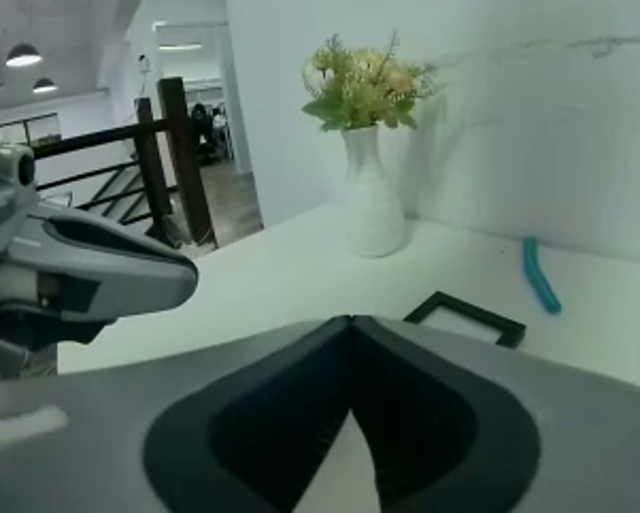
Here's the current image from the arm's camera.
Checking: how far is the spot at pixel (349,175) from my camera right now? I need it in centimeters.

Around 45.6cm.

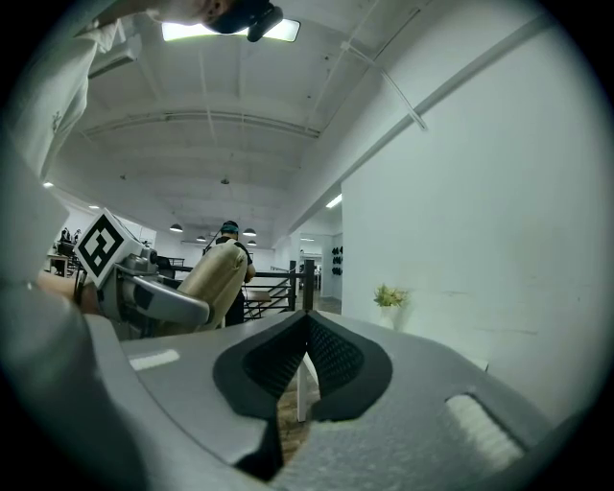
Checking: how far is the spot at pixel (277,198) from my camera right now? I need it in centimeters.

Around 497.2cm.

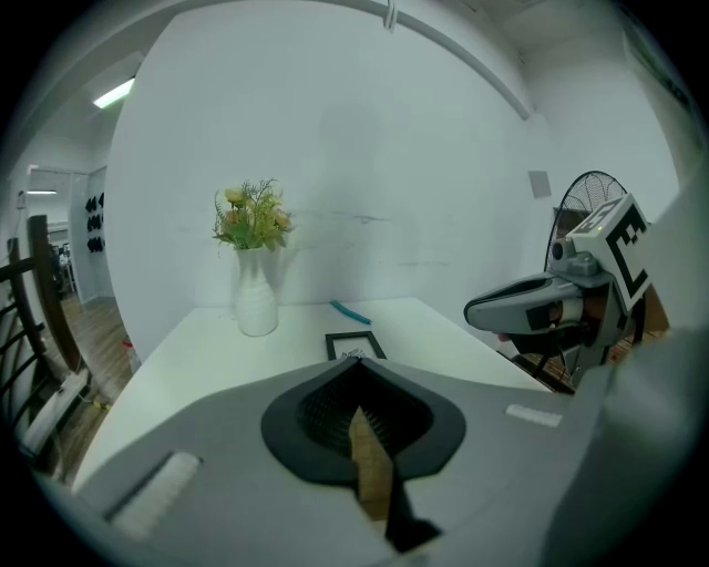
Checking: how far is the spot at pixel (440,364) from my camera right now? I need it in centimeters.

Around 30.7cm.

